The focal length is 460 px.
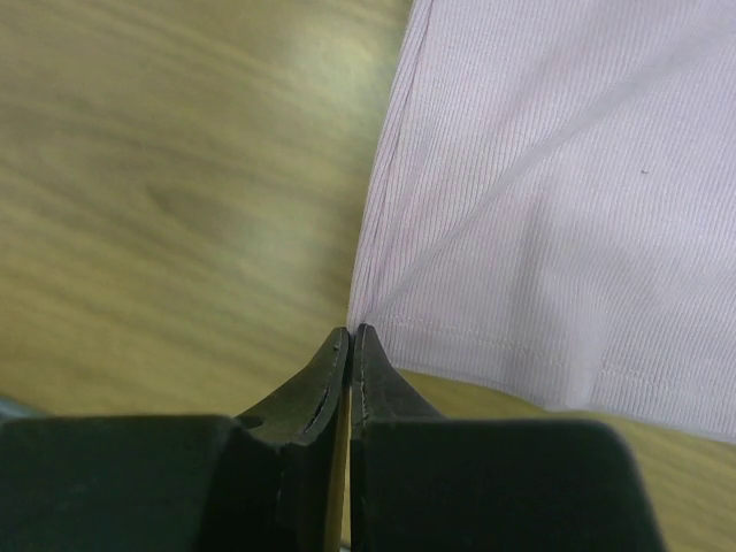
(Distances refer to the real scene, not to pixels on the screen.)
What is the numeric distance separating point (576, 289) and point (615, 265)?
0.01 meters

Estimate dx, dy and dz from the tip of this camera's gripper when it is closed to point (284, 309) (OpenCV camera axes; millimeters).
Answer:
(-27, -8, 23)

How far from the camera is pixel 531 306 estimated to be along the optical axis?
16.2 centimetres

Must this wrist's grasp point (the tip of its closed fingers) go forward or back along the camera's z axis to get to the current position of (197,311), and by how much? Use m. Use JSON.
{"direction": "forward", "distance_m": 0.026}

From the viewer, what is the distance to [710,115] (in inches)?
5.70

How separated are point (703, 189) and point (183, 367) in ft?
0.66

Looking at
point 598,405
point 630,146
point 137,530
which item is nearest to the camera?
point 137,530

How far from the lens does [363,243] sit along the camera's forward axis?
161mm

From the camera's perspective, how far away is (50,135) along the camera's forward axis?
6.43 inches

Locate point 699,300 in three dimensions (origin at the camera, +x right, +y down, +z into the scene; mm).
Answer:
(116, 8, 158)

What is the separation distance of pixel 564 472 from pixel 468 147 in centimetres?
13.6

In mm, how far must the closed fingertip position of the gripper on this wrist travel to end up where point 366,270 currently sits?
27

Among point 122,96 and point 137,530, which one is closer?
point 137,530

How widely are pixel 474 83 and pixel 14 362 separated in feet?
0.69

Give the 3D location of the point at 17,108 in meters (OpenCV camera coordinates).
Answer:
(-0.127, -0.062, 0.162)

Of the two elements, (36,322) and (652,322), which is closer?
(652,322)

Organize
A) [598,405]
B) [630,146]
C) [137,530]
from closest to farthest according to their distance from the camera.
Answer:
[137,530] < [630,146] < [598,405]

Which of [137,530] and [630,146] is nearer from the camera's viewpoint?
[137,530]

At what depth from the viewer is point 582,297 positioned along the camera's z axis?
16.0 centimetres

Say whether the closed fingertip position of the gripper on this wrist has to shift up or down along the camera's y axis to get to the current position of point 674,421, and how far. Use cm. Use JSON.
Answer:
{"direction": "down", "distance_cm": 3.4}

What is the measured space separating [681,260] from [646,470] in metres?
0.09

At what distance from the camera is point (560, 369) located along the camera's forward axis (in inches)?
6.49

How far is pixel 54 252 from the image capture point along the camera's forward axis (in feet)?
0.57

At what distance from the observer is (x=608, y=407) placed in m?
0.17

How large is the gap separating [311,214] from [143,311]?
3.07 inches

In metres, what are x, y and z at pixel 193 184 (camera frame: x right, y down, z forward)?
(-0.064, -0.034, 0.164)

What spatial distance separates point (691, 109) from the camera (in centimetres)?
14.5
